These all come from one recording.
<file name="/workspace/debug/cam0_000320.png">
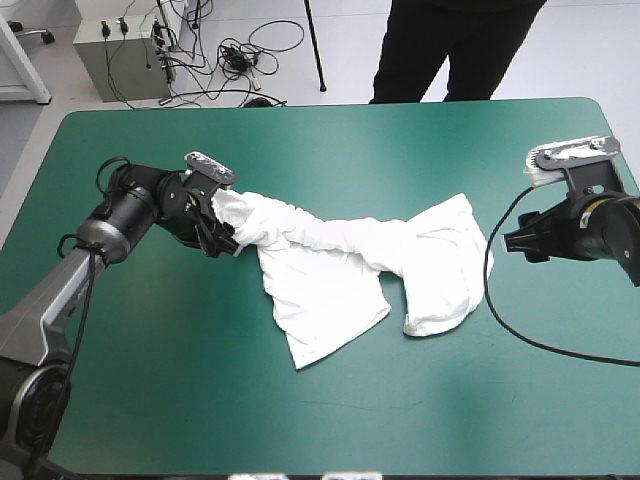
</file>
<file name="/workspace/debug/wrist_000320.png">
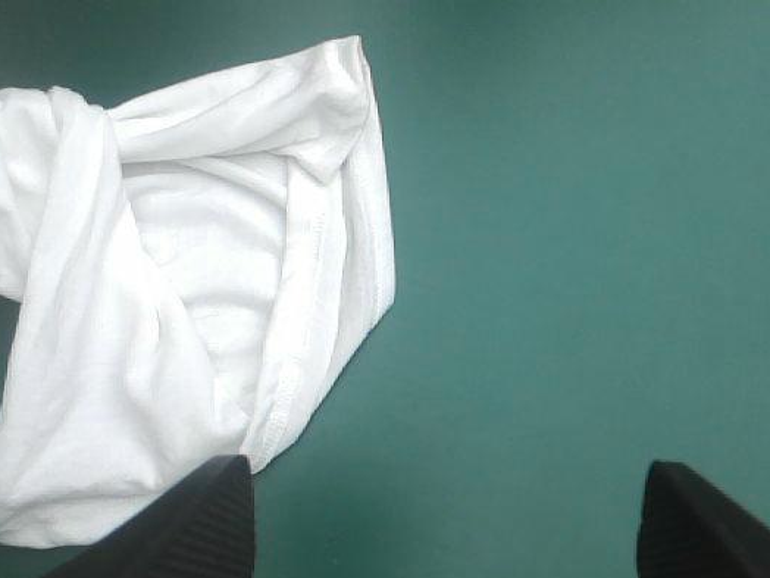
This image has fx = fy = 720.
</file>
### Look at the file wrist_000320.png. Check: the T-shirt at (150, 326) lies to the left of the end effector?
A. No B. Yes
B

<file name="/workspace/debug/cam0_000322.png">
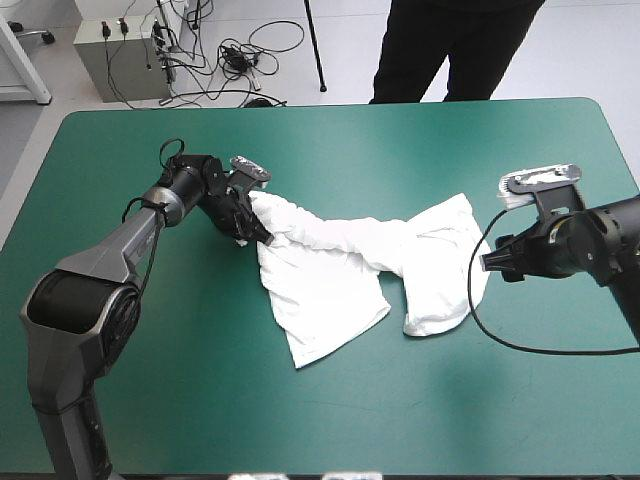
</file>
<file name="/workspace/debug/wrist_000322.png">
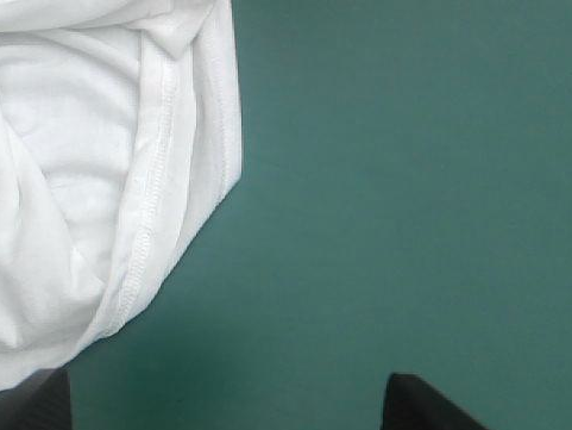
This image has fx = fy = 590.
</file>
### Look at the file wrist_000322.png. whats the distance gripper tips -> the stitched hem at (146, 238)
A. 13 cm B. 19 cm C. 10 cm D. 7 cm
B

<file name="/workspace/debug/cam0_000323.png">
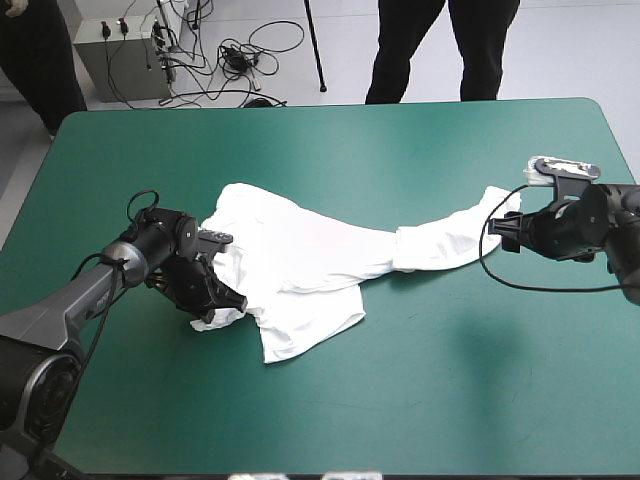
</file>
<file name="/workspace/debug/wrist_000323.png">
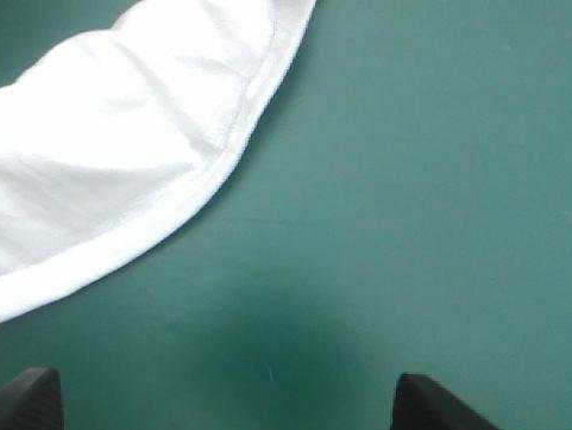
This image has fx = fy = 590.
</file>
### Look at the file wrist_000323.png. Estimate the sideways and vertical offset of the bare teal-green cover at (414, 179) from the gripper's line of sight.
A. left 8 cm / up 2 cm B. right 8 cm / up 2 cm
B

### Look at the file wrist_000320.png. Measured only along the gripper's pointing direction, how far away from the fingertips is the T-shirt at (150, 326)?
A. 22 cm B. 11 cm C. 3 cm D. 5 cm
A

